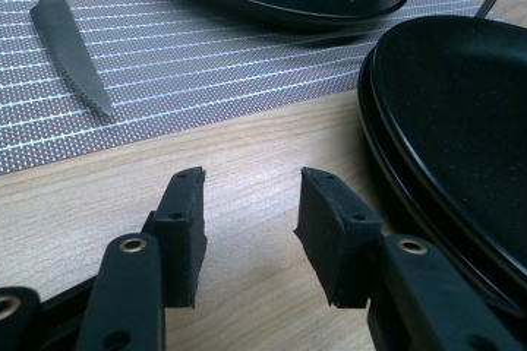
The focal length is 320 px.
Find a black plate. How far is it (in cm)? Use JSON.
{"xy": [451, 125], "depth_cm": 15.5}
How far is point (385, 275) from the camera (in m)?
0.064
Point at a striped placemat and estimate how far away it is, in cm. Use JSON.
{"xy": [204, 81], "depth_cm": 17.0}
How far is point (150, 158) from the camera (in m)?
0.135
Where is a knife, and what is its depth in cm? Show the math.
Pixel: (68, 56)
Endpoints: (55, 69), (89, 54)
Size in pixels = √((89 - 55)² + (69 - 54)²) = 37 px
Actual size ≈ 1.8 cm
Depth = focal length · actual size / size in pixels = 320 · 1.8 / 37 = 15.6 cm
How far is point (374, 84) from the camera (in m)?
0.133
